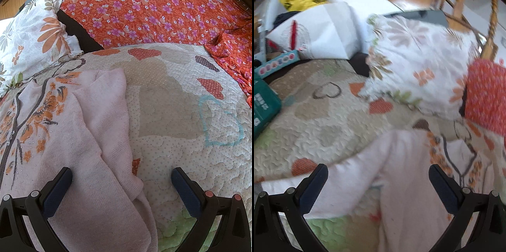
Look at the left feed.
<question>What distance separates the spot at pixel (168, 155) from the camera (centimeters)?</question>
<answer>Approximately 11.5 cm.</answer>
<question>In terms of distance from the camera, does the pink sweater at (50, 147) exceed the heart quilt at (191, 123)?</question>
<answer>No.</answer>
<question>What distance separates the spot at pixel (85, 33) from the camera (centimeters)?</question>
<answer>Approximately 31.7 cm.</answer>
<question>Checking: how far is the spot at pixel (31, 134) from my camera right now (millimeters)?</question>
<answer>Approximately 132 mm.</answer>
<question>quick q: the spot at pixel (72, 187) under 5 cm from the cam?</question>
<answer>No.</answer>
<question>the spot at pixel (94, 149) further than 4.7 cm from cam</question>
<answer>Yes.</answer>
